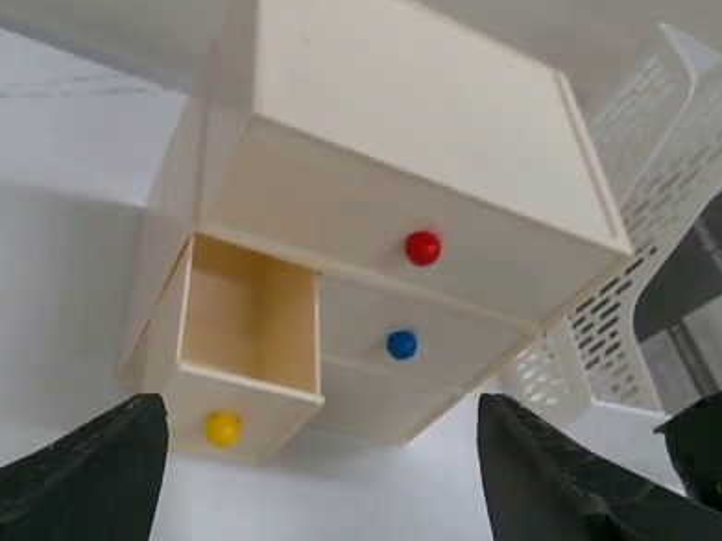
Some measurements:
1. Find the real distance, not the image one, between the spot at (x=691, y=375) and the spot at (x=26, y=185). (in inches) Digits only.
23
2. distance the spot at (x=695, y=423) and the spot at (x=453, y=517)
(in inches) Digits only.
11
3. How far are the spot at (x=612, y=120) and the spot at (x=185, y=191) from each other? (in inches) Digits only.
15
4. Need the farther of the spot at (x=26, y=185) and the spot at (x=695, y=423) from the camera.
spot at (x=26, y=185)
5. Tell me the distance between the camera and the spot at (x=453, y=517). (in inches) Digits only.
21
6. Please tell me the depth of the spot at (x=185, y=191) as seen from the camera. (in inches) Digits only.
16
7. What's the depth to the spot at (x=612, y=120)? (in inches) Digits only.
25
